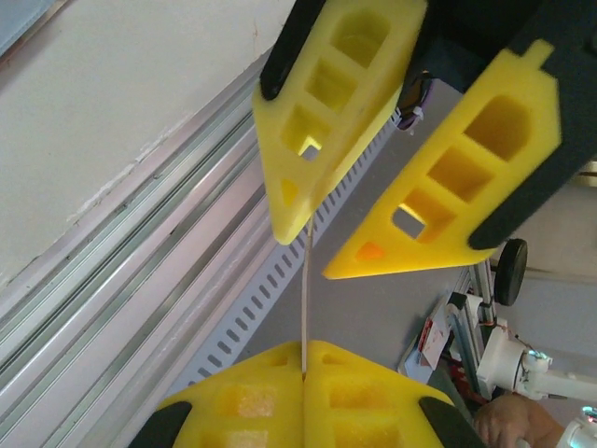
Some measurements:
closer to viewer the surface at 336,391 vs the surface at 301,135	The surface at 336,391.
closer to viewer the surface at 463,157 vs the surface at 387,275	The surface at 463,157.
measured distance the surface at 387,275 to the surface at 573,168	410 mm.
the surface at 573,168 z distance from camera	69 mm.
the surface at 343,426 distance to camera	58 mm.
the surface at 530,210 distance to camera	74 mm.
